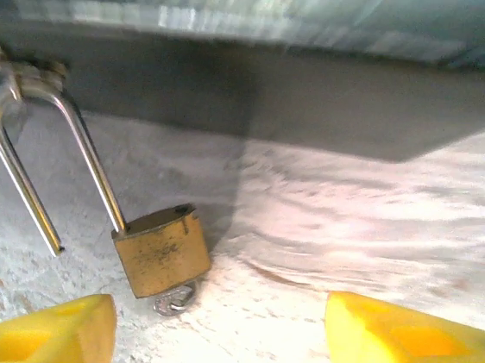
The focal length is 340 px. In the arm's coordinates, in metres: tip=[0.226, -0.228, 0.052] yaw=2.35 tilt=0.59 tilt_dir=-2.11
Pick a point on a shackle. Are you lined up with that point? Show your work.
Shackle: at (5, 96)
Spot straight below the gripper: (235, 287)
Offset right in the image ≈ -0.052 m
Offset up in the image ≈ 0.057 m
Image right, in the arm's axes = (cos(yaw), sin(yaw)) = (cos(2.35), sin(2.35)) = (-0.703, 0.711)
Image up, in the arm's axes = (-sin(yaw), cos(yaw)) = (-0.711, -0.703)
Move = offset right · image right + offset up · image up = -0.052 · (-0.703, 0.711) + 0.057 · (-0.711, -0.703) = (-0.004, -0.077) m
Target = tip + move = (0.226, -0.228) + (-0.004, -0.077) = (0.222, -0.305) m
Distance to move = √((-0.004)² + (-0.077)²) = 0.077 m
Lined up (within 0.02 m)? 0.077 ≥ 0.02, so no
